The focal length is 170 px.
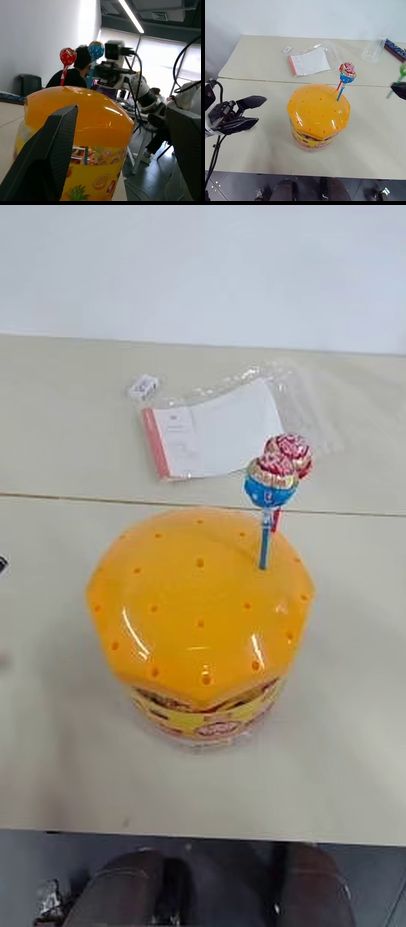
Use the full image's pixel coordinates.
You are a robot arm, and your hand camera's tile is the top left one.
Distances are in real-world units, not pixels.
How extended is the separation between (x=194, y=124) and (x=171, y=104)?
1.289 ft

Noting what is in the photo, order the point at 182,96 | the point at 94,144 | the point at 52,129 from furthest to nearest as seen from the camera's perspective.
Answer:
the point at 182,96 > the point at 94,144 > the point at 52,129

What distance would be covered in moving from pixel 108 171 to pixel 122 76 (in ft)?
1.065

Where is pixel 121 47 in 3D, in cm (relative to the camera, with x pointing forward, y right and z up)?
(41.7, 5.3, 13.5)

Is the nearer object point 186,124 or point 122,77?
point 186,124

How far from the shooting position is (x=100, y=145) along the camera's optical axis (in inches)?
5.86

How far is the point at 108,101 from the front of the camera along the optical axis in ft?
0.598

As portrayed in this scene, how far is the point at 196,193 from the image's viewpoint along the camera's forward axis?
6.7cm

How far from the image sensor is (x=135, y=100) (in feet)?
1.589

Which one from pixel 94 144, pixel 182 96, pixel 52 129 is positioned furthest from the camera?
pixel 182 96

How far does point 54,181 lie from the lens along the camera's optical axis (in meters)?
0.064

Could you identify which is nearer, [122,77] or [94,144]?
[94,144]

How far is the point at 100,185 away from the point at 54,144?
116 mm

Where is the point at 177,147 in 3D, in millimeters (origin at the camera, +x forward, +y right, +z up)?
(87, 41, -25)

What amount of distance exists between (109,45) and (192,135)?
0.381m

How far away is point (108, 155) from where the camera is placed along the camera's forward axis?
6.10 inches

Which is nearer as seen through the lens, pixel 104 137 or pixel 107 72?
pixel 104 137

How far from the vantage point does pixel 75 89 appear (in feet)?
0.632

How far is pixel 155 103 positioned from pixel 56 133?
1.533 feet

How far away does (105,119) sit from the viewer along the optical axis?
15.4 centimetres

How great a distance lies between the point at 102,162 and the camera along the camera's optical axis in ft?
0.500

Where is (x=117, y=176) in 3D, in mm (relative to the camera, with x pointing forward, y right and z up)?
(180, 19, -84)

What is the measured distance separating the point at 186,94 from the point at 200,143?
1.210ft
